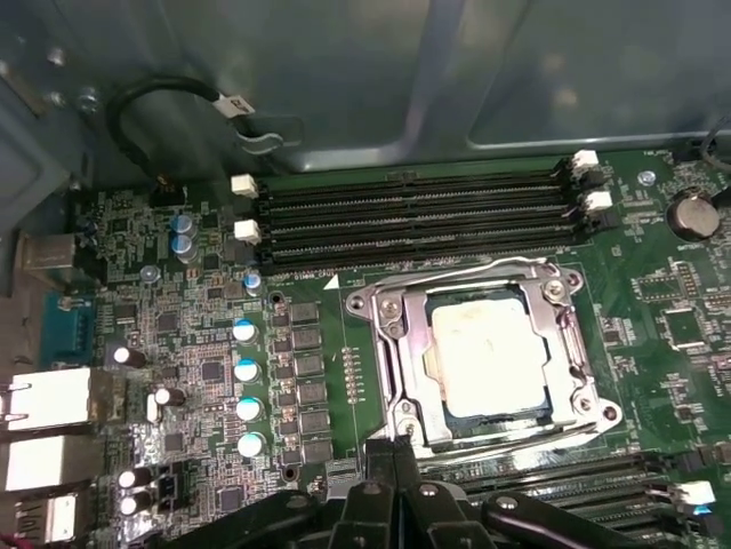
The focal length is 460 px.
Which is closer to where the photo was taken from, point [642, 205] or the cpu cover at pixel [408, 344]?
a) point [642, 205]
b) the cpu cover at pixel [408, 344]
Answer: b)
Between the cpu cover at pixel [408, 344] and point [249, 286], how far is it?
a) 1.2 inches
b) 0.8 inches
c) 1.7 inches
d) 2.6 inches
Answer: d)
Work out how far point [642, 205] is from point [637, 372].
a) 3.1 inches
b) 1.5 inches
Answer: a)
